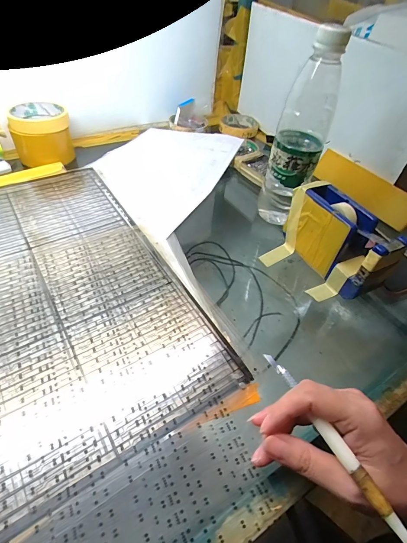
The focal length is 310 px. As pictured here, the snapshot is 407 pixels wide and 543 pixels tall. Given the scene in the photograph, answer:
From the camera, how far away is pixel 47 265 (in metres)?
0.356

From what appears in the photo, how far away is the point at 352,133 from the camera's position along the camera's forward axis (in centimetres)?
55.7

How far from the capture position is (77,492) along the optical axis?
0.210 meters

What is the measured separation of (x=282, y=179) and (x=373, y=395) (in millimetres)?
266

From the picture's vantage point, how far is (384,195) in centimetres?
49.0

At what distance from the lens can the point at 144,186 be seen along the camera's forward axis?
500 millimetres

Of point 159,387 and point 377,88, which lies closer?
point 159,387

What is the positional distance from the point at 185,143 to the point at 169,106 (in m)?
0.146

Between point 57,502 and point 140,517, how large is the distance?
0.187ft

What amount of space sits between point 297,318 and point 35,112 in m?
0.577

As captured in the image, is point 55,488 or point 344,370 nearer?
point 55,488

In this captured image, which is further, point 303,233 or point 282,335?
point 282,335

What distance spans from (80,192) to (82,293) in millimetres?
203

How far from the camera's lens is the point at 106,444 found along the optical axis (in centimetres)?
23.1

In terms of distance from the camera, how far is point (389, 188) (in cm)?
47.9

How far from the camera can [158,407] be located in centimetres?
25.2

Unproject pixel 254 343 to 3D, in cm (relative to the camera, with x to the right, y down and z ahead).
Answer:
(8.4, 11.8, 50.4)

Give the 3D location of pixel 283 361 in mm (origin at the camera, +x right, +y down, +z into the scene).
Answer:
(127, 144, 485)

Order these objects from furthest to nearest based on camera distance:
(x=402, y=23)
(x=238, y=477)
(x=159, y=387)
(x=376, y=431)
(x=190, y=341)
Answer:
(x=402, y=23) > (x=190, y=341) > (x=159, y=387) > (x=238, y=477) > (x=376, y=431)

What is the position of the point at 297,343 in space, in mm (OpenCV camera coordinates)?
(157, 119, 508)

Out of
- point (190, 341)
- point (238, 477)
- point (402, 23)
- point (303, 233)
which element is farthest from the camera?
point (402, 23)

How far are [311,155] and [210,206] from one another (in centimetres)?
62.1

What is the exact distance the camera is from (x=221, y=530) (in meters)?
0.204
